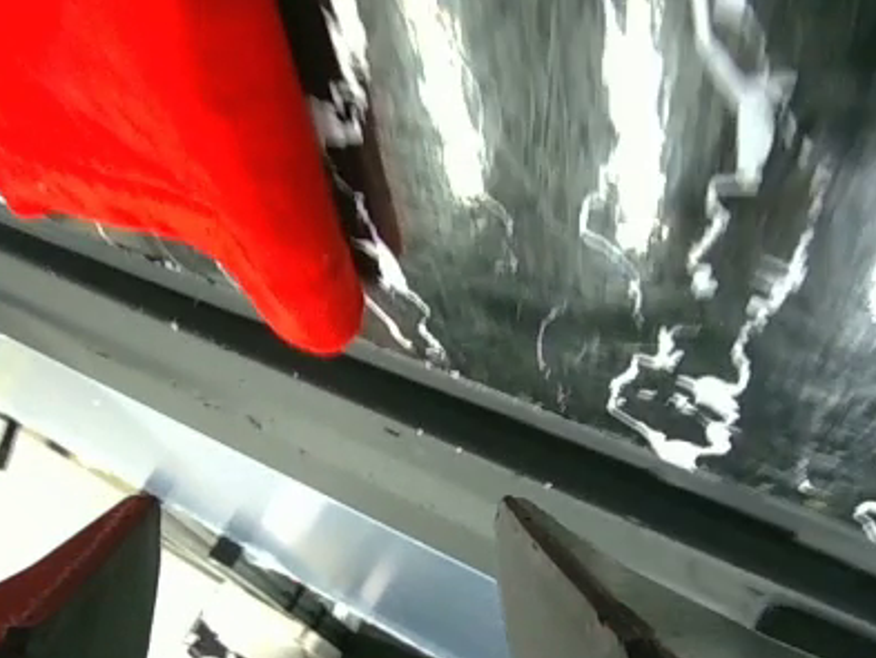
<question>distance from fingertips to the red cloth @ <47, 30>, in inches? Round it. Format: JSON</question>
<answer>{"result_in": 4}</answer>
